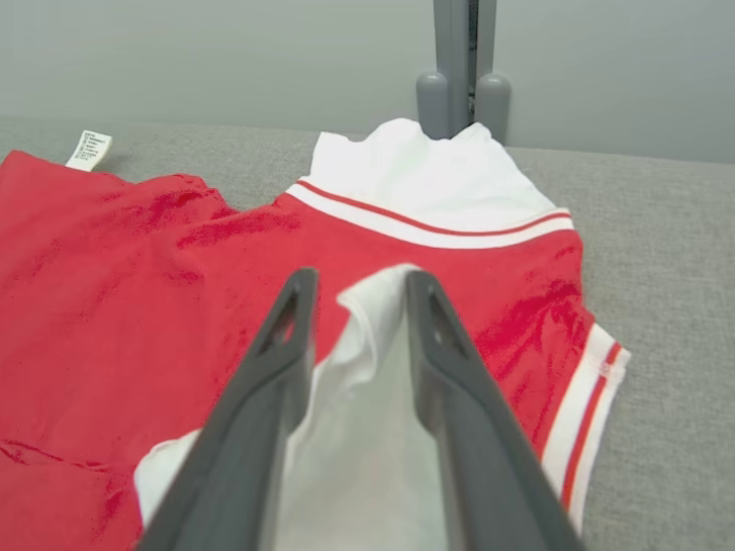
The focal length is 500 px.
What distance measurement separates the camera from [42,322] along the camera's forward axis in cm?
25.8

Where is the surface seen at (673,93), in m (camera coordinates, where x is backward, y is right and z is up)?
(-0.501, 0.320, 0.190)

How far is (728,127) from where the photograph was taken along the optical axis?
1.674ft

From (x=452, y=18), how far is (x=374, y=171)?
1.053 feet

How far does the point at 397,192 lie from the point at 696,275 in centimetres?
15.5

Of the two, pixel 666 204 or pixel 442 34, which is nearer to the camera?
pixel 666 204

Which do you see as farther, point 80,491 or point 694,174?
point 694,174

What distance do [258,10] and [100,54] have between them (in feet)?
0.975

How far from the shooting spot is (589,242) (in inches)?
9.85

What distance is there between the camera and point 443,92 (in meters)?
0.574

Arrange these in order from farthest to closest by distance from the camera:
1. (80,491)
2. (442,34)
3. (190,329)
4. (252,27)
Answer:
(252,27) → (442,34) → (190,329) → (80,491)

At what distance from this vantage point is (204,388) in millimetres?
217

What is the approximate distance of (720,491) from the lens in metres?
0.173

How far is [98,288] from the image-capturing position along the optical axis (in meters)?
0.262

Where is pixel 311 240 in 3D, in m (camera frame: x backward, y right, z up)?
(-0.265, -0.030, 0.020)

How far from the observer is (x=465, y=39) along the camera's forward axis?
0.537 metres

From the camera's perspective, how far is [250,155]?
1.132 ft

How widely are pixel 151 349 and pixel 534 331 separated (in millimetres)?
176

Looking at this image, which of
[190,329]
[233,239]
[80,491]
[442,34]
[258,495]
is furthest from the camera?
[442,34]

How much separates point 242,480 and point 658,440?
0.587 ft

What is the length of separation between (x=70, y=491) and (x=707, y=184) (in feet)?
1.135

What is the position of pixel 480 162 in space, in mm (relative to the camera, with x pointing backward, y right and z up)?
(-297, 68, 69)

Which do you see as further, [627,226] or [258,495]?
[627,226]
